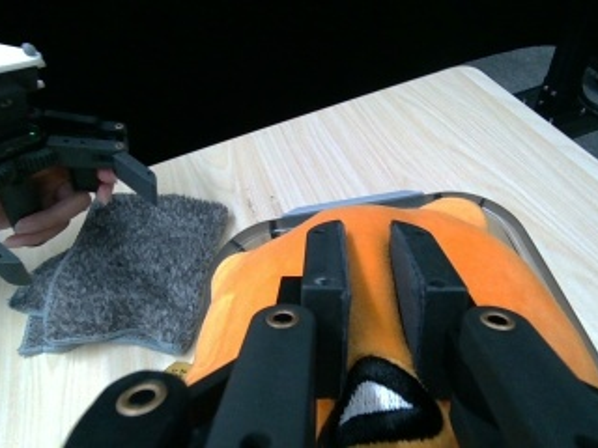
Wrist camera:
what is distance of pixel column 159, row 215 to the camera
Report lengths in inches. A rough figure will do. Pixel column 159, row 215 has a depth from the camera of 15 inches.
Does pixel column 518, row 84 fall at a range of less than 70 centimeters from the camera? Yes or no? No.
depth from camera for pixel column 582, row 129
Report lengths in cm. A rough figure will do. Along the camera's viewing axis, pixel column 582, row 129 is 139 centimeters out.
